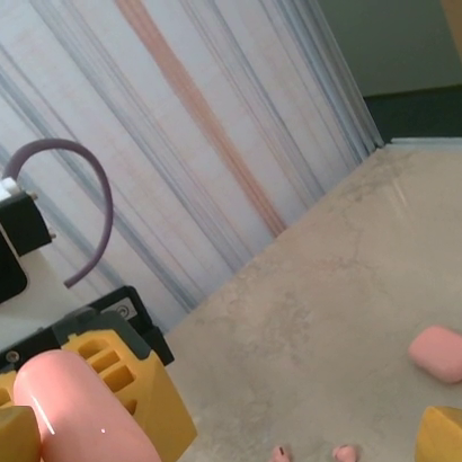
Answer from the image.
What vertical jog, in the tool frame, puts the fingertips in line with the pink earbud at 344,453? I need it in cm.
down by 25.0cm
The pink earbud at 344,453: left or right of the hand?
right
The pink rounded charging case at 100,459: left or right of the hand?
left
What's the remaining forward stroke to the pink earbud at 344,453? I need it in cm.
20.8cm
